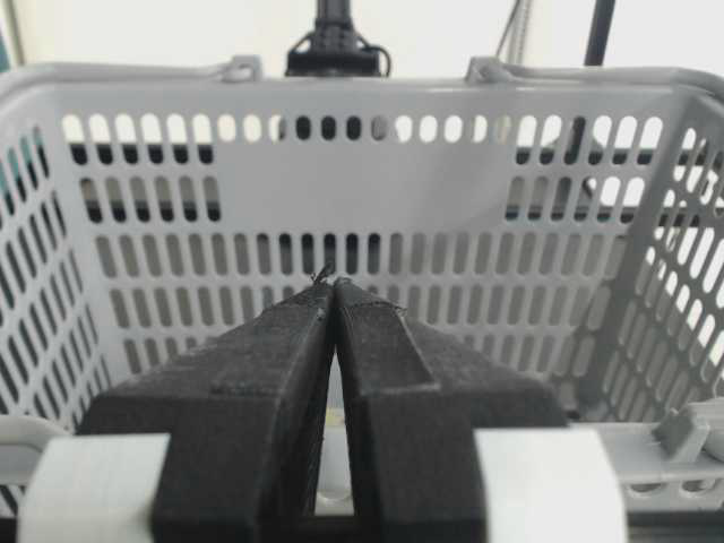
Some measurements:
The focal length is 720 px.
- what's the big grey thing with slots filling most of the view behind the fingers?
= a plastic basket
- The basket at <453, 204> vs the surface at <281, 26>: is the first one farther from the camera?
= no
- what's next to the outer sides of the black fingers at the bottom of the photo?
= there's a white band next to the black fingers on each side.
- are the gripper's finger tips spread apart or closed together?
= the finger tips are closed together, or very nearly.
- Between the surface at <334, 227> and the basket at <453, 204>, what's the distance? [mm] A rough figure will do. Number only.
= 77
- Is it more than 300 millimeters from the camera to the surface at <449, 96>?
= yes
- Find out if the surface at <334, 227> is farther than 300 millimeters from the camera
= yes
